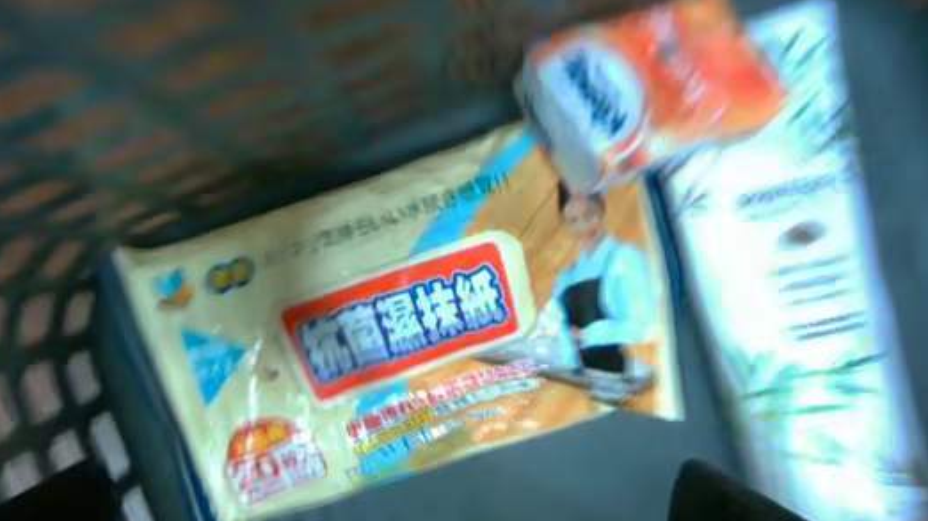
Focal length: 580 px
Is the right half of the image free of the small orange packet at x=648, y=82?
Options: no | yes

no

Which way should I push the yellow wipes pack to get it closer to the small orange packet at x=648, y=82: left or right, from the camera's view?
Options: left | right

right

In a top-bottom mirrored copy of this photo, which side shows the basket at x=70, y=109, right or left?
Options: left | right

left

